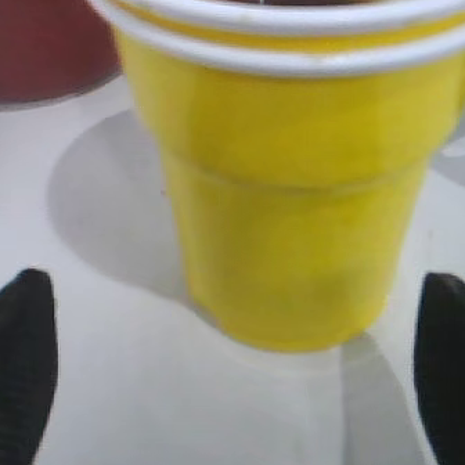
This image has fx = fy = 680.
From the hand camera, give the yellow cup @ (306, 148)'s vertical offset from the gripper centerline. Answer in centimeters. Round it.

Up: 4 cm.

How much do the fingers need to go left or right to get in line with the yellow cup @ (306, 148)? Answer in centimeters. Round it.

Right: 1 cm.

